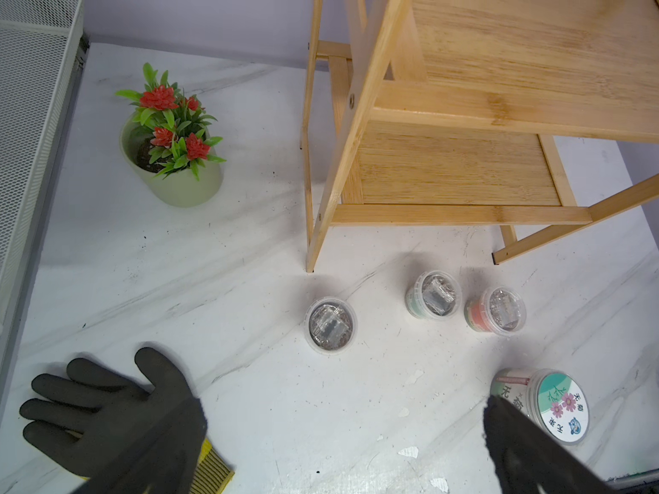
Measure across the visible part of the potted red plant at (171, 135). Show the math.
Actual span ≈ 12.1 cm
Edge pixels: (134, 169), (203, 108)
Span in the image = sqrt((203 - 134)^2 + (169 - 108)^2) = 92 px
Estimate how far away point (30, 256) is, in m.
0.374
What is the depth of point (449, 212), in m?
0.316
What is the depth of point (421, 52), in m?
0.173
